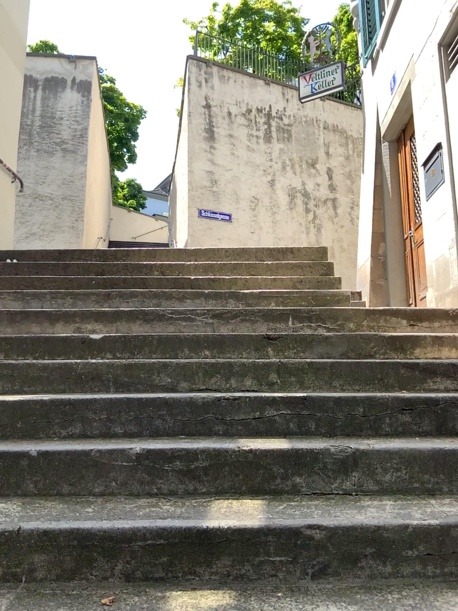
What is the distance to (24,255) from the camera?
13.9 ft

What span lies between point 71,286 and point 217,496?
2.25 meters

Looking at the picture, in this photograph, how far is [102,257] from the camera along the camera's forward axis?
418 cm

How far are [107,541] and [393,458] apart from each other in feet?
3.38

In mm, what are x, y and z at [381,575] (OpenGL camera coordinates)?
(425, -760, -1426)

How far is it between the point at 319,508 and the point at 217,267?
2.52 metres

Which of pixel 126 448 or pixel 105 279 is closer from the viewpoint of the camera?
pixel 126 448

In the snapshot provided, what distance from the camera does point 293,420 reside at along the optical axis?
2.10 metres

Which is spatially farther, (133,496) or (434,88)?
(434,88)

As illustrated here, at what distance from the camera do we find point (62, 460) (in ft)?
5.94

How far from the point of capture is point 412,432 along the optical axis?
6.70 feet

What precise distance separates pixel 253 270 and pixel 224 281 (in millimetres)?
343

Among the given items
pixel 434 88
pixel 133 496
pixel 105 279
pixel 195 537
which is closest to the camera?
pixel 195 537

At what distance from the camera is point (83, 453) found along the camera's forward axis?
1.83m

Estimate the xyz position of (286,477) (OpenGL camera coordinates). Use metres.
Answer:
(0.20, -0.60, -1.77)

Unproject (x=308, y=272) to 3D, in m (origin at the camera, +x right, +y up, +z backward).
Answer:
(0.58, 0.24, -3.80)

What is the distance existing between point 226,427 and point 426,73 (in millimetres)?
4070

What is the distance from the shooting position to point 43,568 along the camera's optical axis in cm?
142

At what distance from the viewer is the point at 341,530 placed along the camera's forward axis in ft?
4.84

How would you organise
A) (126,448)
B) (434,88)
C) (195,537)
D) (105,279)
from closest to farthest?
(195,537), (126,448), (105,279), (434,88)

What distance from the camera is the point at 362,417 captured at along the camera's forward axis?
6.95ft

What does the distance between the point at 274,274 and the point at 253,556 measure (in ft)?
8.09
